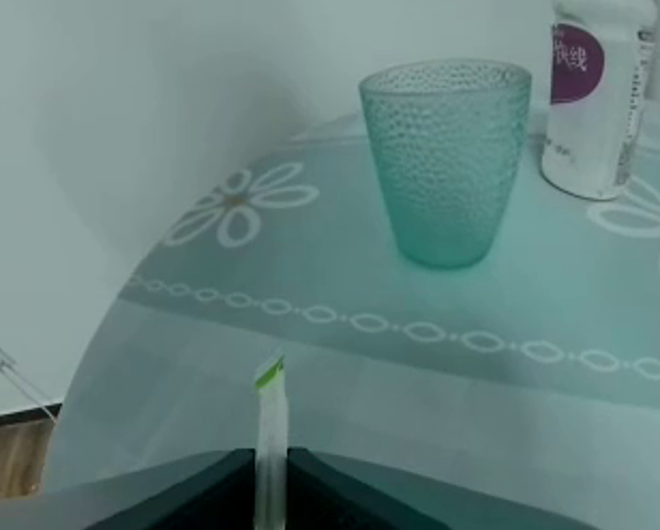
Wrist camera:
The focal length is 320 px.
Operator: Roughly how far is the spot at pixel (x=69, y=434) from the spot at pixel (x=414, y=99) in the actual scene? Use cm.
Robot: 23.6
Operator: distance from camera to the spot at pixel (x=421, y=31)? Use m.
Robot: 0.529
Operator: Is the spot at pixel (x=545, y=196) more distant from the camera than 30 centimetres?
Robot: no
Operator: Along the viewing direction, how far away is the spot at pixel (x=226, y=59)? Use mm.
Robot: 482
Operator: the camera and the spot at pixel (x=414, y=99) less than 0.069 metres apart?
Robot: no
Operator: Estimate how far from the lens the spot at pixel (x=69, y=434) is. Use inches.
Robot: 5.1
